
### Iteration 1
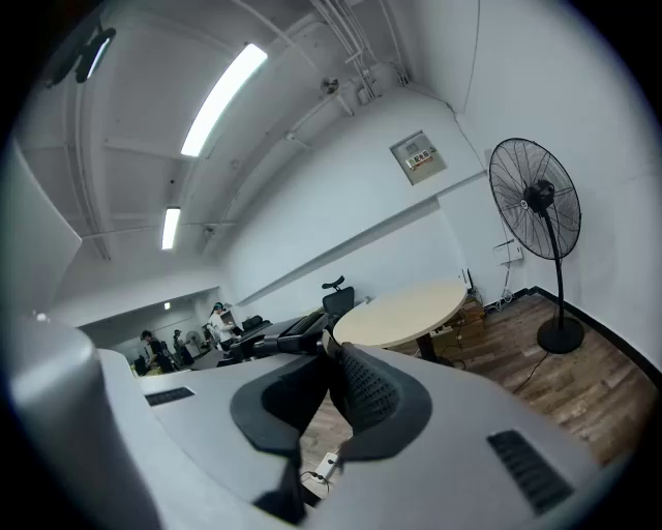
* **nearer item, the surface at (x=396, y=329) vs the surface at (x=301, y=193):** surface at (x=396, y=329)
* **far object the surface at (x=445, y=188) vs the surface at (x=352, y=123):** surface at (x=352, y=123)

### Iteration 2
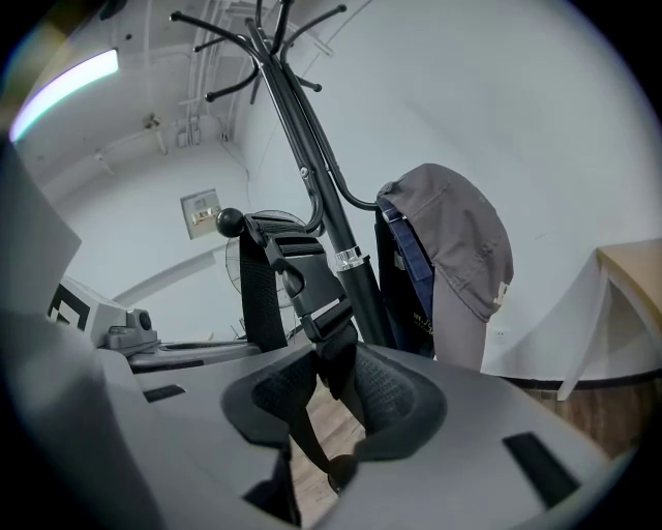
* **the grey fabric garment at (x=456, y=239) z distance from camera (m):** 0.14
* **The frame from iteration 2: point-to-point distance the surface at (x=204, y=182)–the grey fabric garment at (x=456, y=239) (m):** 2.72
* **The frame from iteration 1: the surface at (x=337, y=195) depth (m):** 2.18
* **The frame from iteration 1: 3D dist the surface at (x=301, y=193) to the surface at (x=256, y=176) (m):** 0.95
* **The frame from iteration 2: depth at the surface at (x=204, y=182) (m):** 1.66
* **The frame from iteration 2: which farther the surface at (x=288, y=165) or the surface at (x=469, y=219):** surface at (x=288, y=165)
